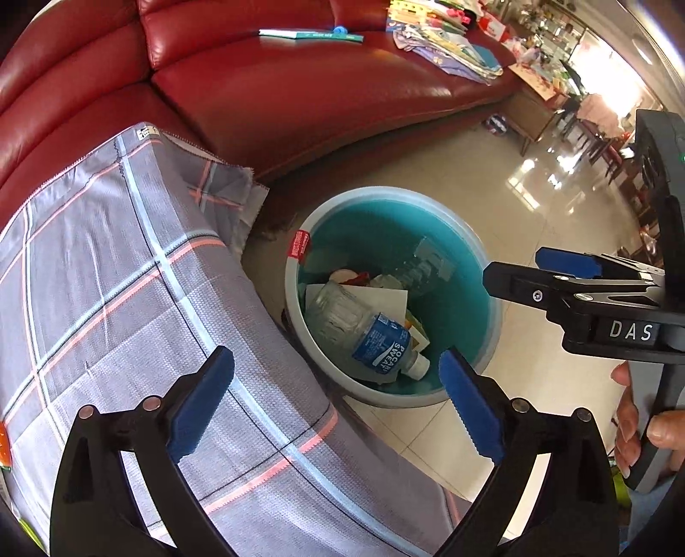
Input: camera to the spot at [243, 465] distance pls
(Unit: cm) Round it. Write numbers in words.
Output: twelve centimetres
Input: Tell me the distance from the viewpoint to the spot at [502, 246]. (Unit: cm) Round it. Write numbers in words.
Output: eighty-seven centimetres
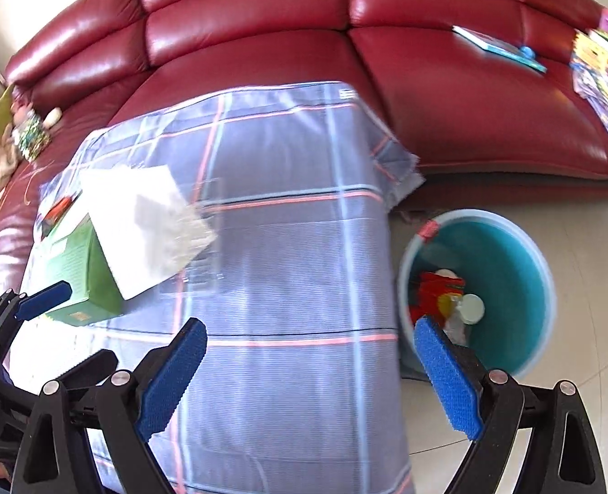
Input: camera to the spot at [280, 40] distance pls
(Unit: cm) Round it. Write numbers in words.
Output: sixty-five centimetres
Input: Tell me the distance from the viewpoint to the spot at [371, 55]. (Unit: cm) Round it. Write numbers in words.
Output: fifty-seven centimetres
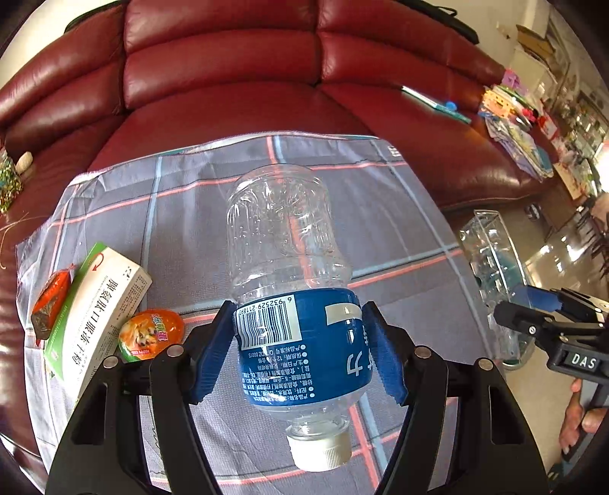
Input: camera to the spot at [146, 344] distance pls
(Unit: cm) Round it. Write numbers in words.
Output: fifteen centimetres
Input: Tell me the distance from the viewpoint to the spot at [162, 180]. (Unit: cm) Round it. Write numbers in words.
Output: twenty-six centimetres
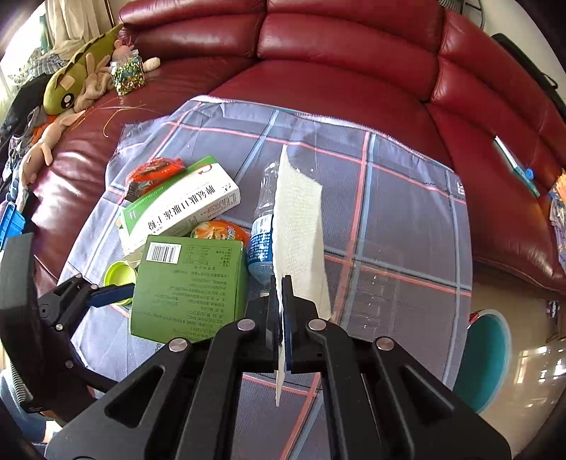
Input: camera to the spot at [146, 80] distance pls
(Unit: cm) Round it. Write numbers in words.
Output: fifty-two centimetres
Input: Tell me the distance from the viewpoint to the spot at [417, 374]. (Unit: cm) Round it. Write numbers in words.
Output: five centimetres
